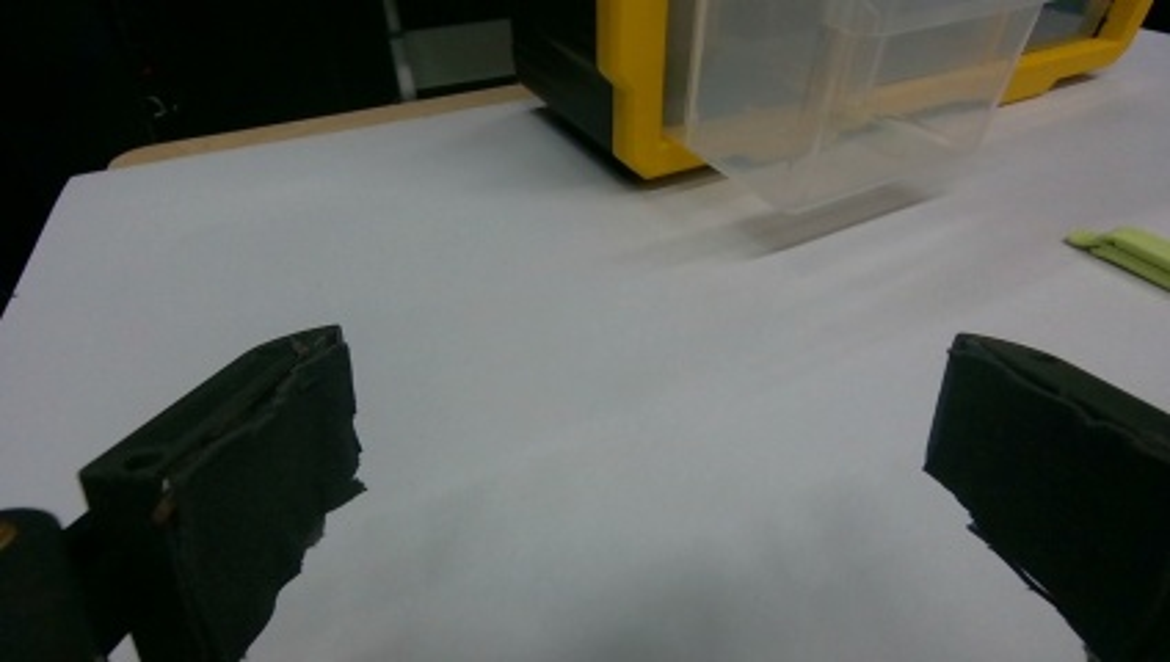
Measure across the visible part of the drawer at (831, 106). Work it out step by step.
True span ≈ 13.8 cm
Endpoints: (669, 106), (994, 106)
Apparent span = 994 - 669 = 325 px
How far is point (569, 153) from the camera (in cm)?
33.9
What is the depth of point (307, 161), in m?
0.337
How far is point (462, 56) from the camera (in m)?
1.567
